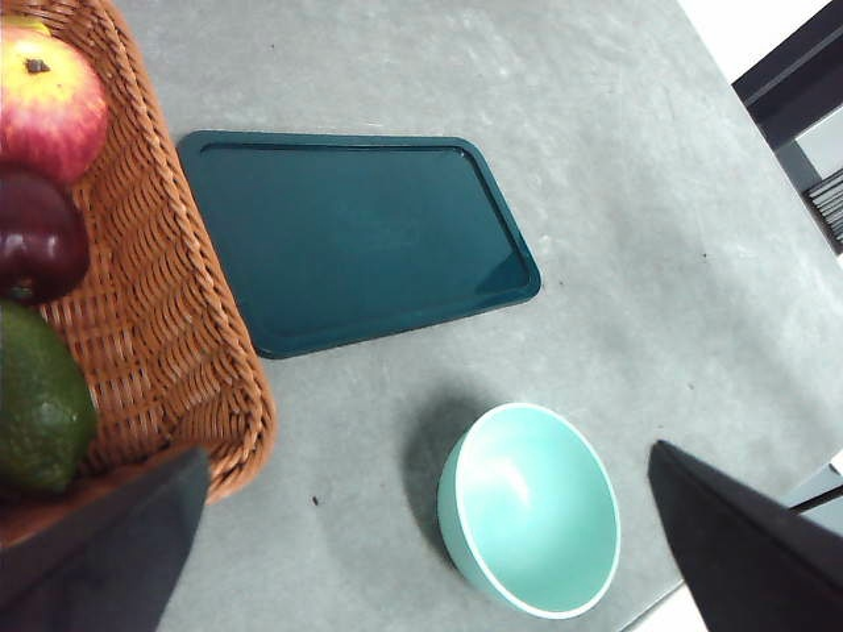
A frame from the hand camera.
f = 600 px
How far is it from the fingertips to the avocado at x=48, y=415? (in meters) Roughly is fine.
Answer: The separation between the fingertips and the avocado at x=48, y=415 measures 0.20 m.
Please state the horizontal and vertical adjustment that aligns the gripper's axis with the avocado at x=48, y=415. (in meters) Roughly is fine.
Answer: To center the avocado at x=48, y=415 on the tool axis, the gripper moves 0.16 m to the left and 0.05 m down.
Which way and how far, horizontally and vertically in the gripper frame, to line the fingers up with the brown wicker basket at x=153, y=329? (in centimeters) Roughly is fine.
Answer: The sideways and vertical offset from the gripper's axis to the brown wicker basket at x=153, y=329 is 14 cm to the left and 4 cm down.
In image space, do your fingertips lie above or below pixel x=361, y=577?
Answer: In the photo, the fingertips are above pixel x=361, y=577.
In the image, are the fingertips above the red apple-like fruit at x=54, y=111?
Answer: No.
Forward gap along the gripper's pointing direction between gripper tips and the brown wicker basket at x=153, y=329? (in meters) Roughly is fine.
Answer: The remaining forward travel before the fingers are even with the brown wicker basket at x=153, y=329 is 0.18 m.
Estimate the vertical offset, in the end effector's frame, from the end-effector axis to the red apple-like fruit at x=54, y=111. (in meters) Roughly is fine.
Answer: The gripper's vertical error to the red apple-like fruit at x=54, y=111, expressed in its own frame, is 0.06 m up.
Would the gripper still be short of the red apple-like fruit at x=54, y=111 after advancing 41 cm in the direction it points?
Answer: No
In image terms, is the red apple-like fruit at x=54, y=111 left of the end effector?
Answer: Yes
